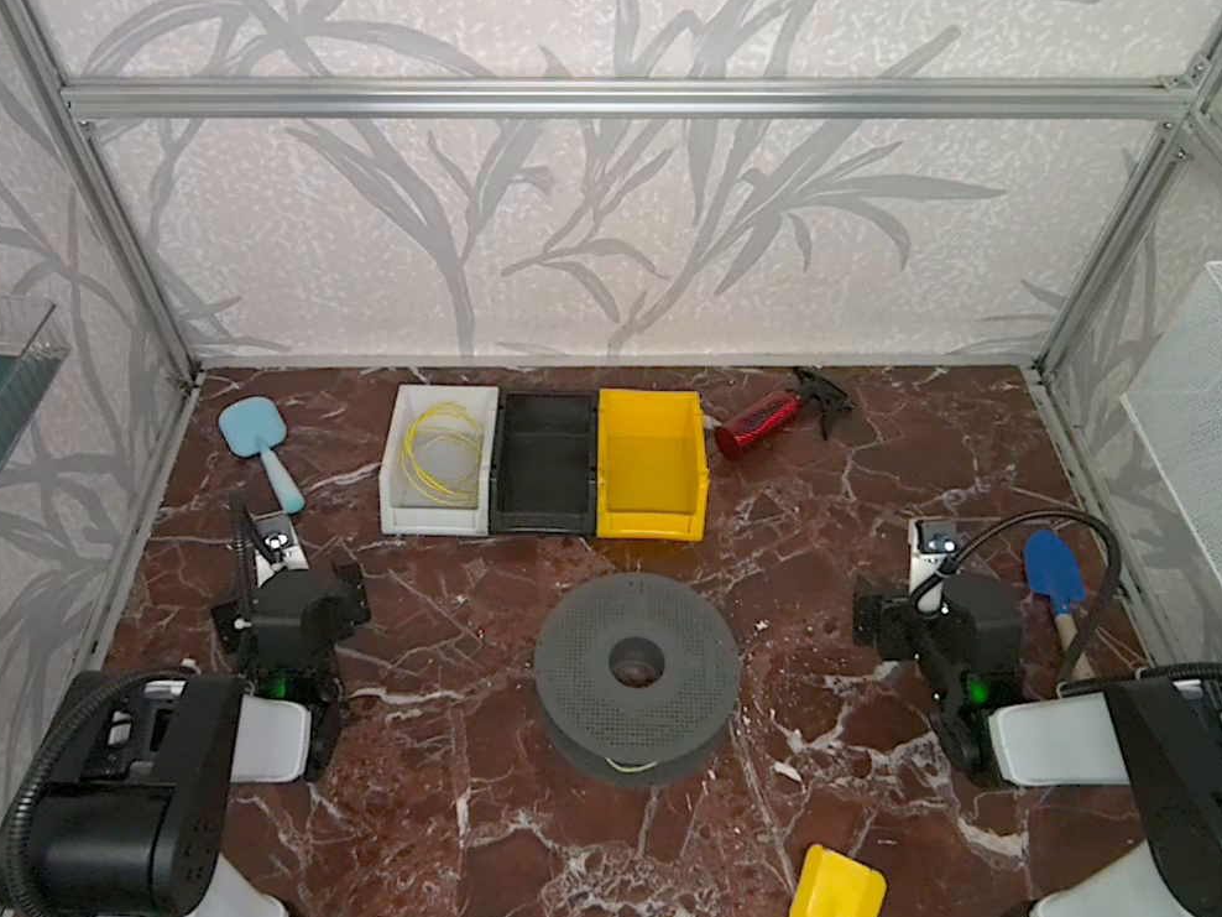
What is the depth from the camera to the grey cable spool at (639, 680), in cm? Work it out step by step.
Edge pixels: (639, 571), (639, 788)
Actual size ≈ 21.1 cm
Size in pixels = 788 − 571 = 217 px
Focal length ≈ 910 px
Depth = focal length × actual size / size in pixels = 910 × 21.1 / 217 = 88.5 cm
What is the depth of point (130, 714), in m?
0.534
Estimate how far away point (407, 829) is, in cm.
85.4
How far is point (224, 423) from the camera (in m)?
1.156
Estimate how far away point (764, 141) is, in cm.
103.6
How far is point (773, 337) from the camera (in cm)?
126.3
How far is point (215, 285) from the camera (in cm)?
117.7
